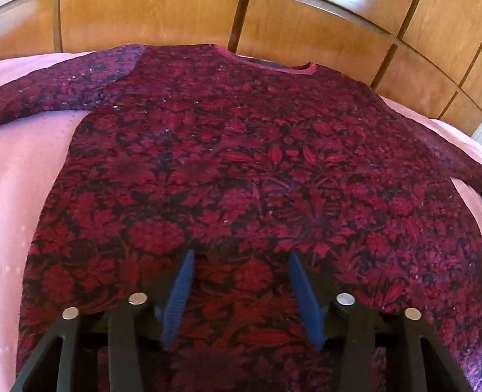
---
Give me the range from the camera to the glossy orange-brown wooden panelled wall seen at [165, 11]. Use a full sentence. The camera's distance to the glossy orange-brown wooden panelled wall seen at [165, 11] comes out to 12.5 inches.
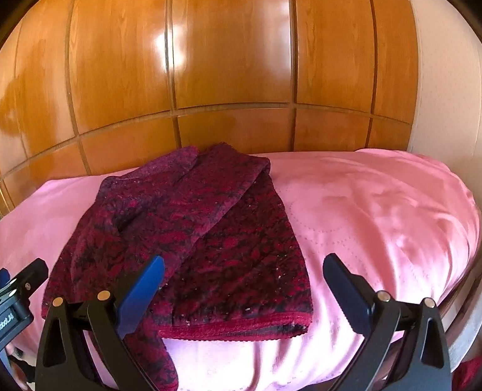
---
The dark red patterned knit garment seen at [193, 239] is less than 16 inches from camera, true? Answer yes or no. yes
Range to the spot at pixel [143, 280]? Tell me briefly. The depth of the spot at pixel [143, 280] is 3.0 inches.
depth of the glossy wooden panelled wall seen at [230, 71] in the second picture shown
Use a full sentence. From where the picture was taken, the glossy wooden panelled wall seen at [230, 71] in the second picture shown is about 20.0 inches away.
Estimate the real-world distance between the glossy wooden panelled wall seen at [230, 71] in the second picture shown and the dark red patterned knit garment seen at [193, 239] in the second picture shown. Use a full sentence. The 3D distance between the glossy wooden panelled wall seen at [230, 71] in the second picture shown and the dark red patterned knit garment seen at [193, 239] in the second picture shown comes to 20.5 inches.
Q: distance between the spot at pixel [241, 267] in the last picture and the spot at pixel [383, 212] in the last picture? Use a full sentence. The distance of the spot at pixel [241, 267] in the last picture from the spot at pixel [383, 212] in the last picture is about 11.7 inches.
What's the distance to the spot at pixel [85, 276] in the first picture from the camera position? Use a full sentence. The z-distance from the camera to the spot at pixel [85, 276] in the first picture is 3.5 inches.
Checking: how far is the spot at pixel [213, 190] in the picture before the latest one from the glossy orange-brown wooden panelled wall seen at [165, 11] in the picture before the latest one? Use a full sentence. As the crow flies, the spot at pixel [213, 190] in the picture before the latest one to the glossy orange-brown wooden panelled wall seen at [165, 11] in the picture before the latest one is 15.5 inches.
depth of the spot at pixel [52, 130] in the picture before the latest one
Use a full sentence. From where the picture was taken, the spot at pixel [52, 130] in the picture before the latest one is about 6.3 inches away.
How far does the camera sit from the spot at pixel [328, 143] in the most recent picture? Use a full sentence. The z-distance from the camera to the spot at pixel [328, 143] in the most recent picture is 27.6 inches.
